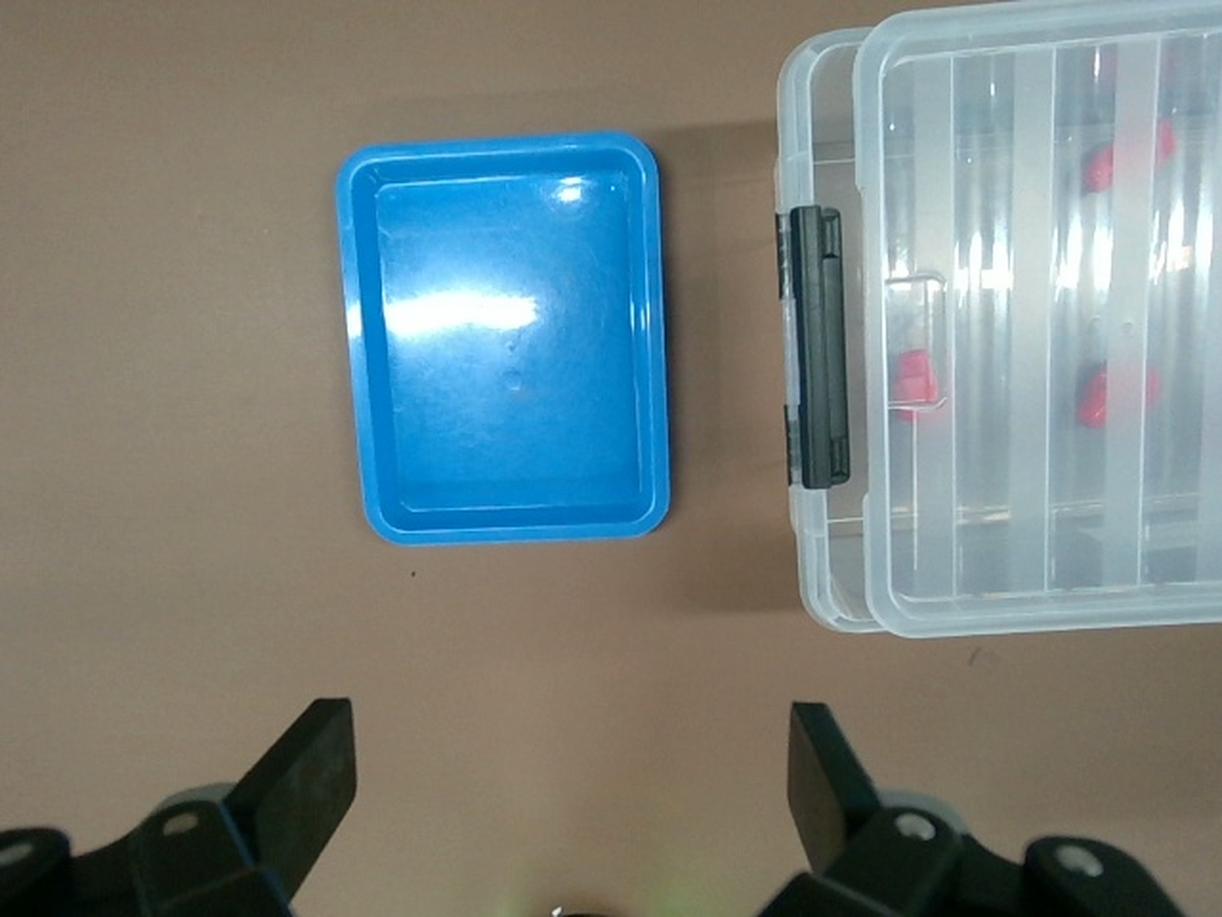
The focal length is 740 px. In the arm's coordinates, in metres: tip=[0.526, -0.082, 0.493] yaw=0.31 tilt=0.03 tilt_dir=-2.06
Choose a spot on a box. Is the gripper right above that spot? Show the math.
Box: pixel (823, 553)
Going straight down, the gripper lands at: (617, 476)
Gap right in the image: about 0.137 m
Gap up in the image: about -0.031 m
Image right, in the arm's axes = (cos(yaw), sin(yaw)) = (cos(0.31), sin(0.31)) = (0.952, 0.305)
Image up, in the arm's axes = (-sin(yaw), cos(yaw)) = (-0.305, 0.952)
Move = gap right * image right + gap up * image up = 0.137 * (0.952, 0.305) + (-0.031) * (-0.305, 0.952) = (0.140, 0.012) m
New position = tip + move = (0.526, -0.082) + (0.140, 0.012) = (0.666, -0.070) m
Length of the move = sqrt(0.140^2 + 0.012^2) = 0.141 m
Lined up (within 0.02 m)? 0.141 >= 0.02, so no
